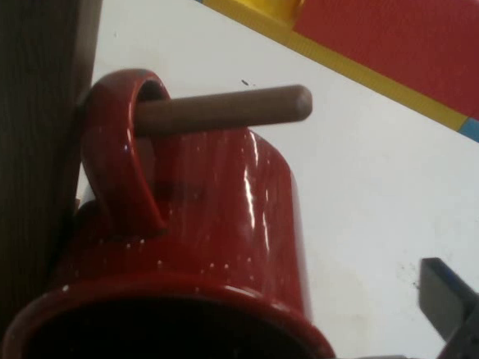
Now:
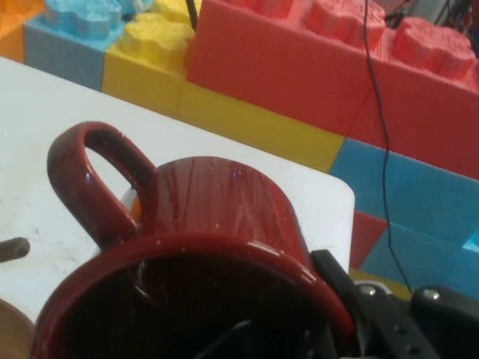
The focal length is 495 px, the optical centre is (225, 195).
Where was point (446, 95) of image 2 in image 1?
out of view
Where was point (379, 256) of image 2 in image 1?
hidden
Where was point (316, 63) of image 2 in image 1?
[457, 23]
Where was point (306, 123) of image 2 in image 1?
[427, 95]
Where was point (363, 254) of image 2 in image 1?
hidden
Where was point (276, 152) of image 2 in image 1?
hidden
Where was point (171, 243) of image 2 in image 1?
moved
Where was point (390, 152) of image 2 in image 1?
out of view
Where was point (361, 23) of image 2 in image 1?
out of view
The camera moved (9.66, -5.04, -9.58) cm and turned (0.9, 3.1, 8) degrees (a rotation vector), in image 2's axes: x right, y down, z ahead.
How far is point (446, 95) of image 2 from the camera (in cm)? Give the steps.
Same point in image 1: out of view, so can't triangulate
Depth ≈ 77.1 cm
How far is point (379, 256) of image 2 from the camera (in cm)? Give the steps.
Same point in image 1: hidden, so can't triangulate
Depth ≈ 101.7 cm
